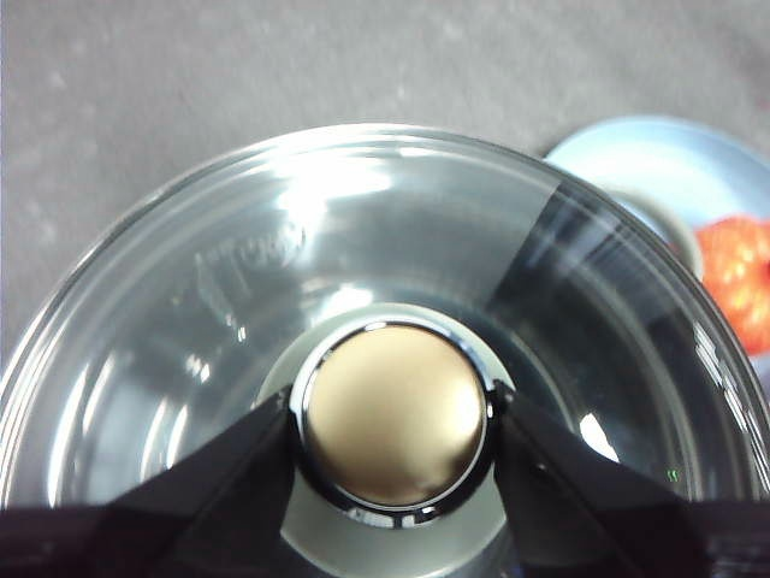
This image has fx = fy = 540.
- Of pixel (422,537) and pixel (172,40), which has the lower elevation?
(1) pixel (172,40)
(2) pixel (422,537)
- 1
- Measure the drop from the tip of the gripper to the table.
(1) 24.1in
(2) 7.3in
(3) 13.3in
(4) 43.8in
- 2
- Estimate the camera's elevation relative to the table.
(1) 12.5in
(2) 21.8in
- 1
